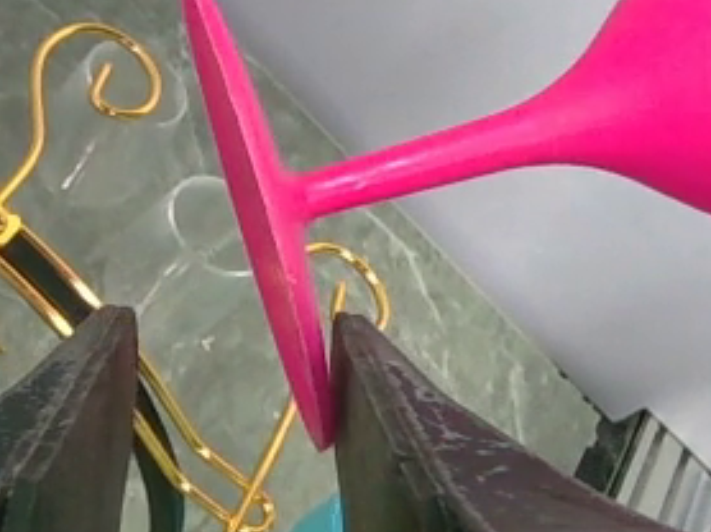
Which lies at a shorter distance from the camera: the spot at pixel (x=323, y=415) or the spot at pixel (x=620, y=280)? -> the spot at pixel (x=323, y=415)
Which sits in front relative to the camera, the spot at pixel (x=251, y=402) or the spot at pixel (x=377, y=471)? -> the spot at pixel (x=377, y=471)
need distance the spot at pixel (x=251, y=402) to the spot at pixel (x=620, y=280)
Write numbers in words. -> fourteen inches
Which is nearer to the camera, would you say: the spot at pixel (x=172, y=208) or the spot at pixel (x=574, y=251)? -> the spot at pixel (x=172, y=208)
